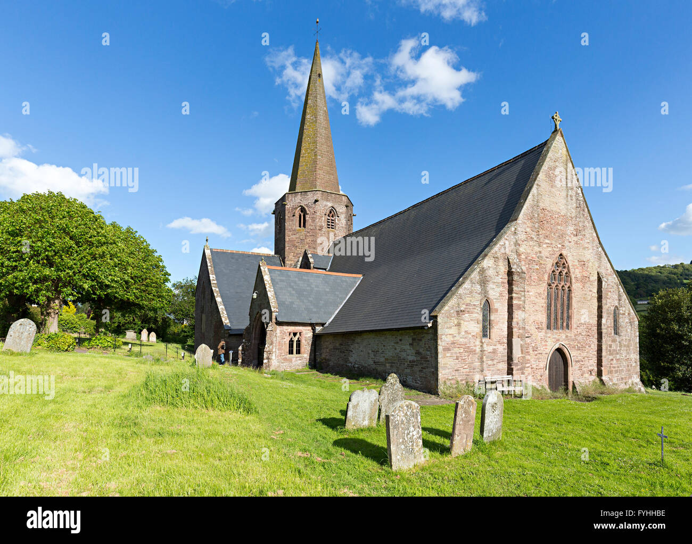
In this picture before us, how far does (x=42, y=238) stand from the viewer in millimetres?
26312

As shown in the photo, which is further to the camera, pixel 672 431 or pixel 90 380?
pixel 90 380

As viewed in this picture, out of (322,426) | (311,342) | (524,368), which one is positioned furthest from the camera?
(311,342)

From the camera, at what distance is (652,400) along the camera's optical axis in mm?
17719

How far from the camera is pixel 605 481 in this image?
707 cm

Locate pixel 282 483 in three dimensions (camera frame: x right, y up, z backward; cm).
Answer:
(-102, -342, -645)

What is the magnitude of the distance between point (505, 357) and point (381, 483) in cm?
1309

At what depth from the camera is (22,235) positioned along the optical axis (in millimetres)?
26625

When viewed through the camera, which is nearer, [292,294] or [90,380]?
[90,380]

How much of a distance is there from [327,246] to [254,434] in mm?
28341

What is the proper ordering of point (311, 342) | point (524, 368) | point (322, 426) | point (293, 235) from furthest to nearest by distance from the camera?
point (293, 235)
point (311, 342)
point (524, 368)
point (322, 426)

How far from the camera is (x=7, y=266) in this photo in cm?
2595

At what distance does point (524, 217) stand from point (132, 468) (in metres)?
18.4

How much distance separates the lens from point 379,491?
21.1 ft

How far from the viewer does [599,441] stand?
973 centimetres

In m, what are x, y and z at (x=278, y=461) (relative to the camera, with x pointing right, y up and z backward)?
(-1.27, -3.55, -7.43)

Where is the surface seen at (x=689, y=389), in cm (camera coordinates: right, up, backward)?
(2584, -887, -2989)

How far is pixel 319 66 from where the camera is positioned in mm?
39750

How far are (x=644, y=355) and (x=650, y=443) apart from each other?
100 feet

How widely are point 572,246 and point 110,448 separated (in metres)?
21.8

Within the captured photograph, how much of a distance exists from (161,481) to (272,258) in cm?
3259

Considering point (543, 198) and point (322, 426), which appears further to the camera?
point (543, 198)

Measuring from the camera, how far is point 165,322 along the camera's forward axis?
55.9m
